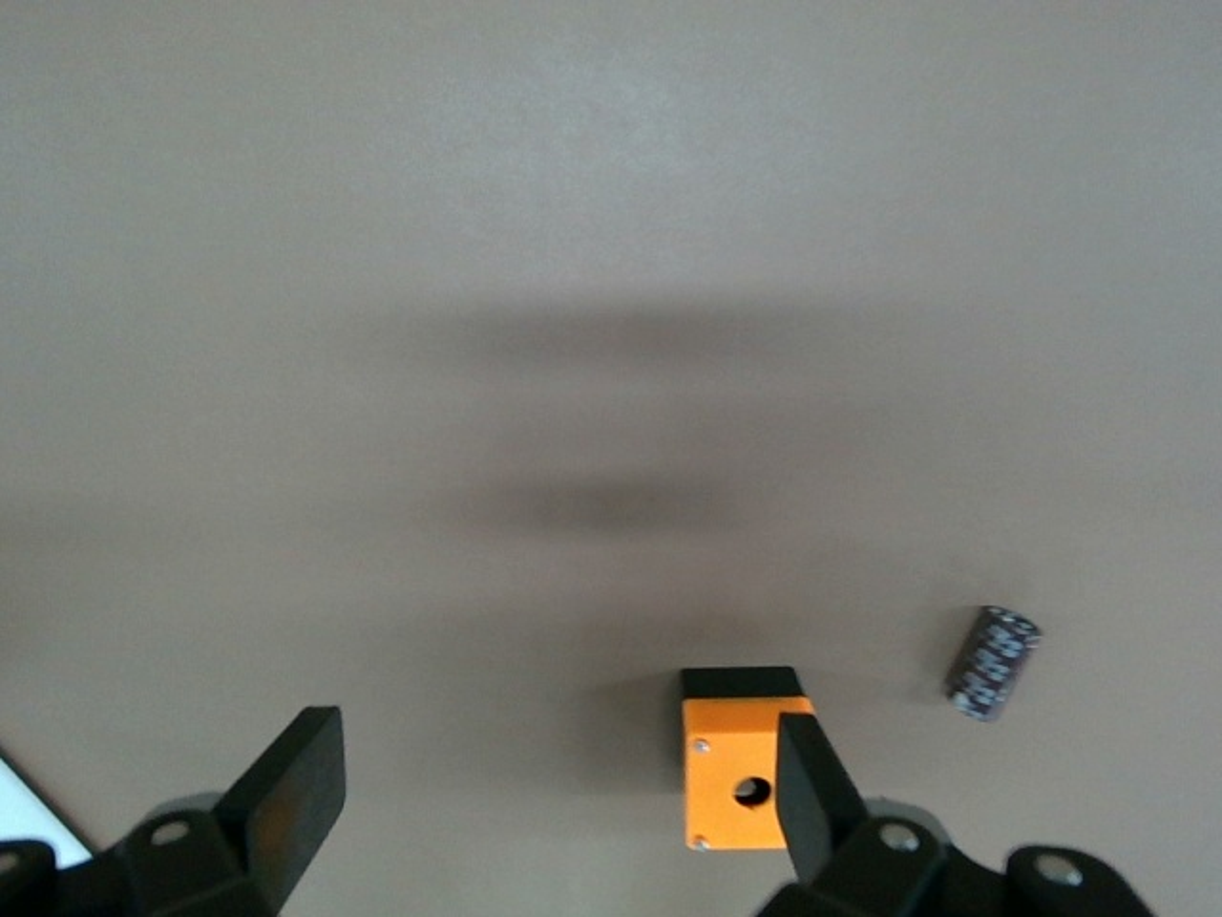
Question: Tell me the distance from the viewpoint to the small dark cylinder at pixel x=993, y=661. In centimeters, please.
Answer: 41.9 cm

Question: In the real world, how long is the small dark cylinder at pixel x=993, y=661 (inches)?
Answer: 2.6 in

